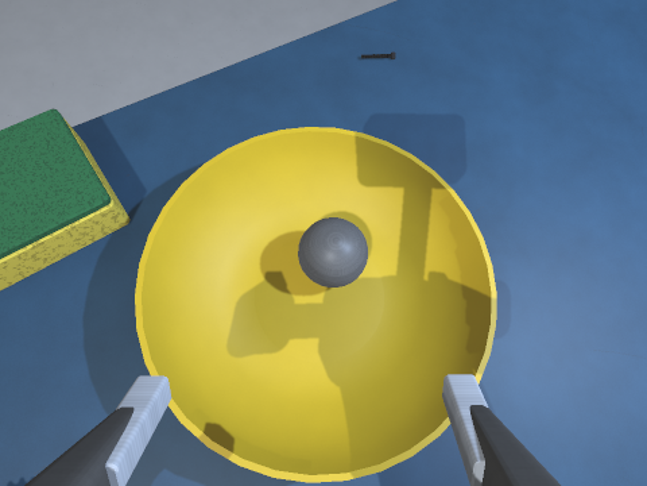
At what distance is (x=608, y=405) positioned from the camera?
24.6cm

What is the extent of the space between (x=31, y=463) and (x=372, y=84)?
305mm

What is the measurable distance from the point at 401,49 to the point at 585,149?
0.16 m

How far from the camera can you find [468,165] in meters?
0.29

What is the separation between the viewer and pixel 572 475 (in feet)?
0.76

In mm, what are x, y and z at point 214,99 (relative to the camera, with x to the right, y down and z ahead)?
(-74, -99, 299)

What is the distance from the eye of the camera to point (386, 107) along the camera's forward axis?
0.31 m

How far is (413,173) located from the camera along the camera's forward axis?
251 millimetres

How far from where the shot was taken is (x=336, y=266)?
0.22 meters

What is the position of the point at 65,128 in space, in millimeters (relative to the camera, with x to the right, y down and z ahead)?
(-142, -63, 244)

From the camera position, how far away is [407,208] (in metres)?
0.26

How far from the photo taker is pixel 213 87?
0.30 meters

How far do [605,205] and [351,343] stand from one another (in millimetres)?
209
